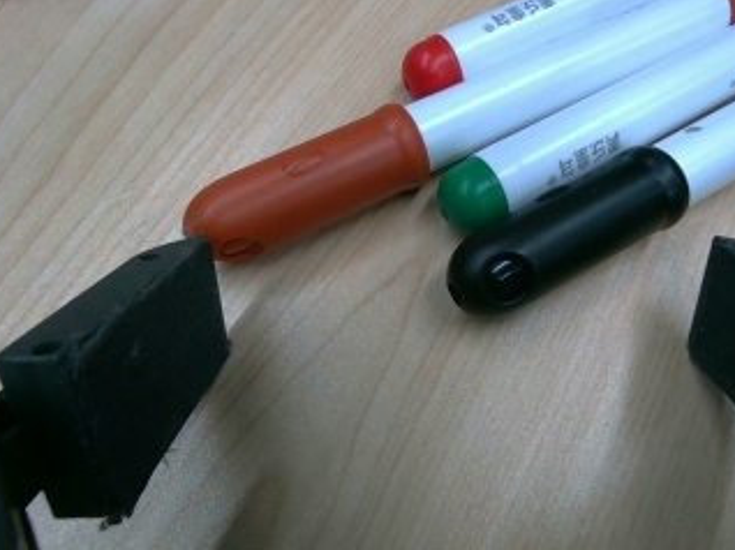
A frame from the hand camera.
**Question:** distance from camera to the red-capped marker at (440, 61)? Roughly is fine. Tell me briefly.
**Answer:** 11cm, roughly.

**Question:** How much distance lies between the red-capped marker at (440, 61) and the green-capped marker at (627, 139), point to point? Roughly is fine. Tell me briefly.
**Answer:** approx 4cm

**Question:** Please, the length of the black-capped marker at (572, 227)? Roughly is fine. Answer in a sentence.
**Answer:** I'd put the black-capped marker at (572, 227) at 5cm.

